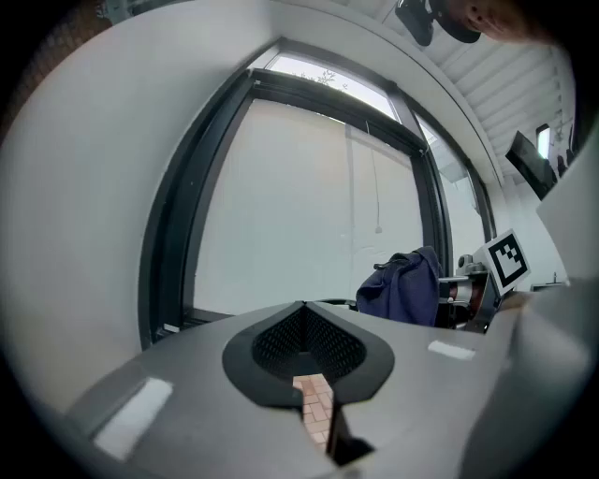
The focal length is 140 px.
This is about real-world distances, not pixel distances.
Between the spot at (x=232, y=260) and the spot at (x=202, y=184), the distance is 18.9 centimetres.
Between the spot at (x=204, y=162) and the spot at (x=328, y=249), the distance is 37.5 centimetres.
Between the spot at (x=299, y=270) and the spot at (x=178, y=263), the distance is 27.1 centimetres.
The spot at (x=299, y=270) is at a depth of 35.4 centimetres.
Of the spot at (x=332, y=164) and the spot at (x=204, y=162), the more distant from the viewpoint is the spot at (x=332, y=164).
Looking at the spot at (x=328, y=249) and the spot at (x=202, y=184), the one further back is the spot at (x=328, y=249).
